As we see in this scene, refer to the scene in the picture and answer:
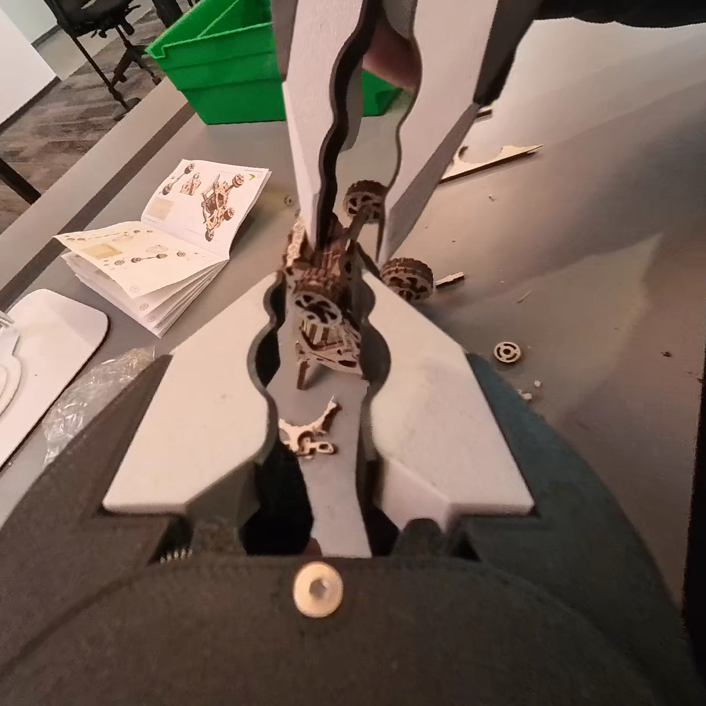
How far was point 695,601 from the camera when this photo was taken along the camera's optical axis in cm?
16.4

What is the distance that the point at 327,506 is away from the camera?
0.698 feet

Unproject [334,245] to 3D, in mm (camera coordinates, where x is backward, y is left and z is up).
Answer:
(-157, 9, 45)

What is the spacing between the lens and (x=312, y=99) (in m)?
0.136

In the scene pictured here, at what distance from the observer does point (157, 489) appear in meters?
0.065

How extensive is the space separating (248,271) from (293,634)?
302mm

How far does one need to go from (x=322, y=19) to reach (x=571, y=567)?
167 mm

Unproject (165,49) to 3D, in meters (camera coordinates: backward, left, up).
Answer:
(-0.389, 0.209, 0.338)

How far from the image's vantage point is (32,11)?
3657 millimetres

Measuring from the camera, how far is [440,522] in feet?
0.219

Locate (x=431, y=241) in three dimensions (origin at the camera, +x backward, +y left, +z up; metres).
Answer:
(-0.280, -0.053, 0.082)

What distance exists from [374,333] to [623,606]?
0.213 feet

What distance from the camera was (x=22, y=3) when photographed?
3574 mm

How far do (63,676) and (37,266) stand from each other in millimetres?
538

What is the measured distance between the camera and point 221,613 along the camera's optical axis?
0.162 ft

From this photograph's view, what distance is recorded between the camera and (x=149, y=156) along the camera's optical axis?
0.491 m
